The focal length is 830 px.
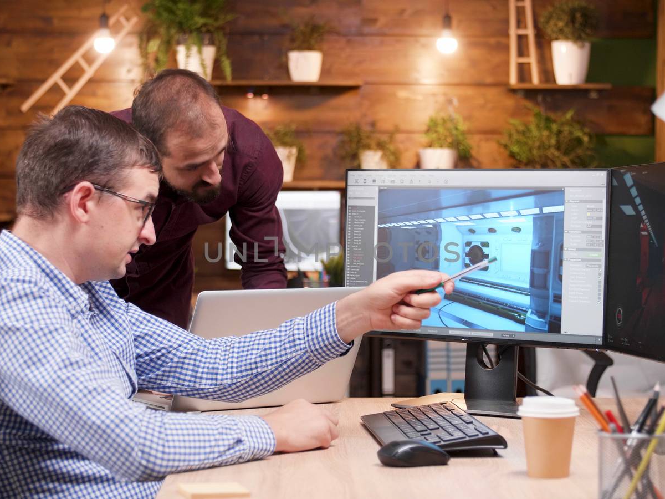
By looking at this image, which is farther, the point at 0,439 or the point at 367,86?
the point at 367,86

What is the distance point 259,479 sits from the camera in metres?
1.12

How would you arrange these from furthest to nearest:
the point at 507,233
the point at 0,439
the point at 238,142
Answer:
1. the point at 238,142
2. the point at 507,233
3. the point at 0,439

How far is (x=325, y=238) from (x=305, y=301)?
2.81m

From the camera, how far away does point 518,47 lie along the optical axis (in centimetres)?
449

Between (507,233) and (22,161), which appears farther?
(507,233)

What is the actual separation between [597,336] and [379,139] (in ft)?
9.62

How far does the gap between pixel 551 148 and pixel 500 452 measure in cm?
333

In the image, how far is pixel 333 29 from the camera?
4.42 meters

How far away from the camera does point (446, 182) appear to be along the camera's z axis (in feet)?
5.51

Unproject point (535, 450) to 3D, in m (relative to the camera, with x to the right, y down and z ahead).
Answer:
(0.27, 0.27, 1.11)

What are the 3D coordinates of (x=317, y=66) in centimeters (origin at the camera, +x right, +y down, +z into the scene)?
(-8, -94, 429)

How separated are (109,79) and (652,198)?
358 centimetres

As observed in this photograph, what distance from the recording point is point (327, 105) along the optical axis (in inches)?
176

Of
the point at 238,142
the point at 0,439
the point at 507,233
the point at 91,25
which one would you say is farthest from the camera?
the point at 91,25

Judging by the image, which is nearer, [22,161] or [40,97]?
[22,161]

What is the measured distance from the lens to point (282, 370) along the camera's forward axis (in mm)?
1432

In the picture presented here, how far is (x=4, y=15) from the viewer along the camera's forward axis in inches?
173

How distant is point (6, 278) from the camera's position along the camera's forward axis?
1134 mm

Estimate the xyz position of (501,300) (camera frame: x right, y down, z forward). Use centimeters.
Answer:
(33, 10, 163)

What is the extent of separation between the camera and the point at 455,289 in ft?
5.51

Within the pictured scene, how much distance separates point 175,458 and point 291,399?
0.57m

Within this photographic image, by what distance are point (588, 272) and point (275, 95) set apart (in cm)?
311
